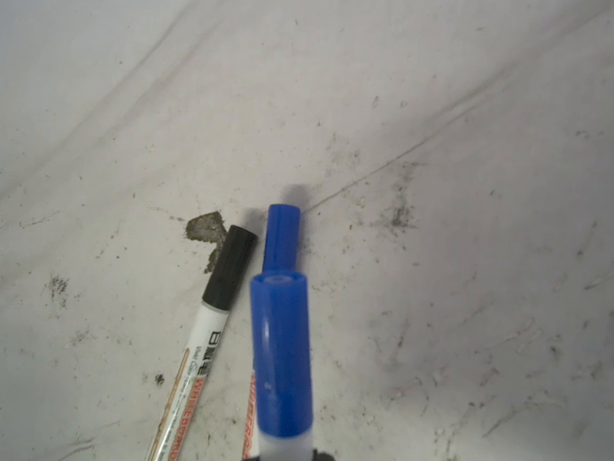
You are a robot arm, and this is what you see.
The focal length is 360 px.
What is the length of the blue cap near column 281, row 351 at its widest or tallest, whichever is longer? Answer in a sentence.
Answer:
End to end, the blue cap near column 281, row 351 spans about 3.5 cm.
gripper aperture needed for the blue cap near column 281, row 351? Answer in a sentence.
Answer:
Edge to edge, the blue cap near column 281, row 351 spans 1.2 cm.
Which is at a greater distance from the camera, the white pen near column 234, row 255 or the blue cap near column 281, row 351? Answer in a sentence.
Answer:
Ranking the white pen near column 234, row 255 and the blue cap near column 281, row 351 by depth, the farther comes out as the white pen.
